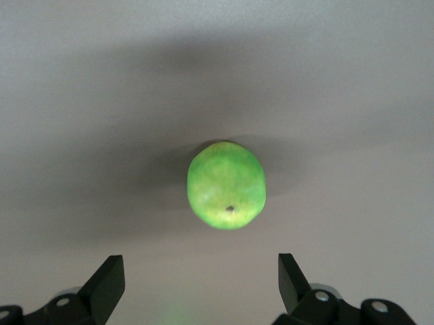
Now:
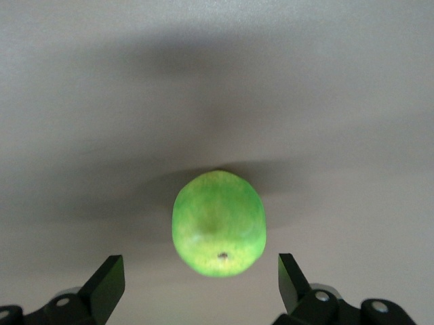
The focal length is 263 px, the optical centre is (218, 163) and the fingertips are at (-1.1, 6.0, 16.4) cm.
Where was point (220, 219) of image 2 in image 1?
[228, 177]
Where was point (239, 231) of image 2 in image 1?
[243, 188]
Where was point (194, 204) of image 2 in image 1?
[207, 166]
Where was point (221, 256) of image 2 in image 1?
[229, 209]
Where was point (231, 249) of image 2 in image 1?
[237, 202]
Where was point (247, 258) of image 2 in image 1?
[250, 210]
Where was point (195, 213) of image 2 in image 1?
[207, 173]
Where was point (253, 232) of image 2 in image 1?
[255, 189]
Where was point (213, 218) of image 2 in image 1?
[223, 176]
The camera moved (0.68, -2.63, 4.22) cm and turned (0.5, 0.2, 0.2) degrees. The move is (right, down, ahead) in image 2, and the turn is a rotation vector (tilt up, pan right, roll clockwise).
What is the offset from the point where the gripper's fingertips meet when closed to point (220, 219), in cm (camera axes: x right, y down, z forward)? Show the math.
In image 1: (228, 177)
Lens distortion: small
With the camera's turn undone = (228, 177) rotated by (-0.5, -0.2, -0.2) degrees = (227, 179)
Shift in y = 179 − 219 = -40 px
Pixels from centre = 179 − 163 = 16 px
Depth = (focal length × move down − pixels from centre × move ahead) ÷ shift = (263 × (-2.63) − 16 × 4.22) ÷ (-40) = (-691.69 − 67.52) ÷ (-40) = -759.21 ÷ (-40) = 19.0 cm
Right of the camera = (x − centre x) × depth ÷ focal length = (220 − 218) × 19.0 ÷ 263 = 0.1 cm
Down from the camera = (y − centre y) × depth ÷ focal length = (219 − 163) × 19.0 ÷ 263 = 4.0 cm
From the fingertips = (right, down, depth) − fingertips = (0.1, 4.0, 19.0) − (-1.1, 6.0, 16.4) = (1.2, -2.0, 2.6) cm
Between the fingers? no
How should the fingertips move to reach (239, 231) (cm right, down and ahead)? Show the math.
In image 1: (243, 188)
Lens distortion: small
With the camera's turn undone = (243, 188) rotated by (-0.5, -0.2, -0.2) degrees = (242, 190)
Shift in y = 190 − 231 = -41 px
Pixels from centre = 190 − 163 = 27 px
Depth = (focal length × move down − pixels from centre × move ahead) ÷ shift = (263 × (-2.63) − 27 × 4.22) ÷ (-41) = (-691.69 − 113.94) ÷ (-41) = -805.63 ÷ (-41) = 19.6 cm
Right of the camera = (x − centre x) × depth ÷ focal length = (239 − 218) × 19.6 ÷ 263 = 1.6 cm
Down from the camera = (y − centre y) × depth ÷ focal length = (231 − 163) × 19.6 ÷ 263 = 5.1 cm
From the fingertips = (right, down, depth) − fingertips = (1.6, 5.1, 19.6) − (-1.1, 6.0, 16.4) = (2.7, -0.9, 3.2) cm
Between the fingers? no
